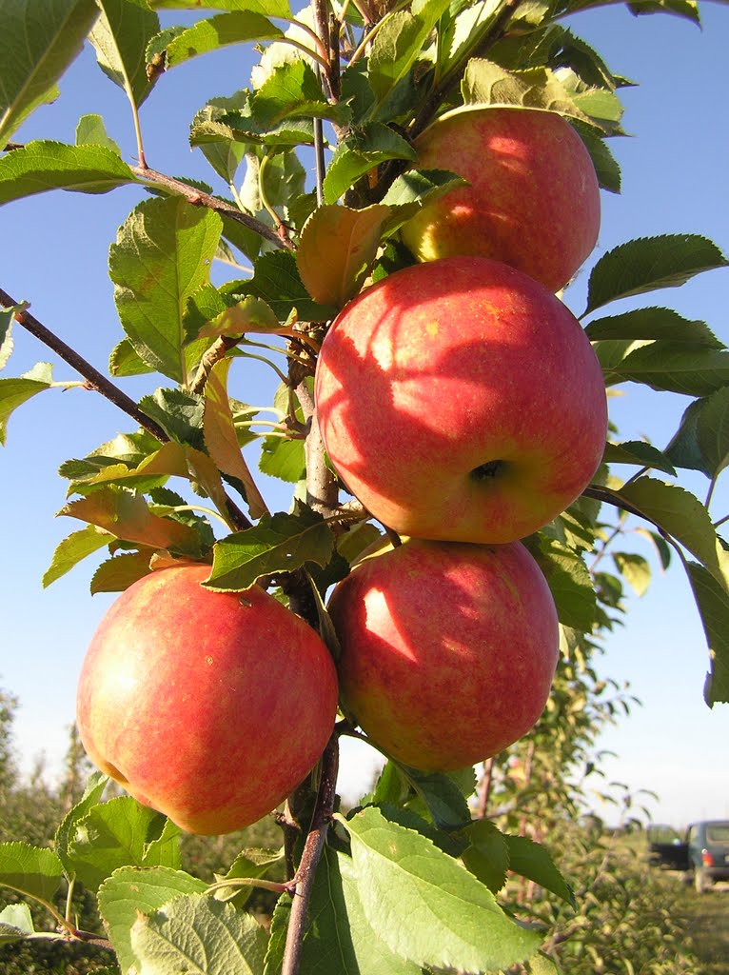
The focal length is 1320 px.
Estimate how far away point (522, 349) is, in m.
0.361
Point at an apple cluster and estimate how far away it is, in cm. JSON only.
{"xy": [428, 470], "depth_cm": 36.5}
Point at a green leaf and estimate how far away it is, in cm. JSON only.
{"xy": [162, 277], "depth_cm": 39.7}
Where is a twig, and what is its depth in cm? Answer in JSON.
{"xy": [209, 203], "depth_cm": 40.3}
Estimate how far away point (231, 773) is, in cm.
35.6
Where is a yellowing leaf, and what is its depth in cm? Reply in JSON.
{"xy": [339, 250], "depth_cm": 37.8}
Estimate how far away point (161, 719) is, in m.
0.353
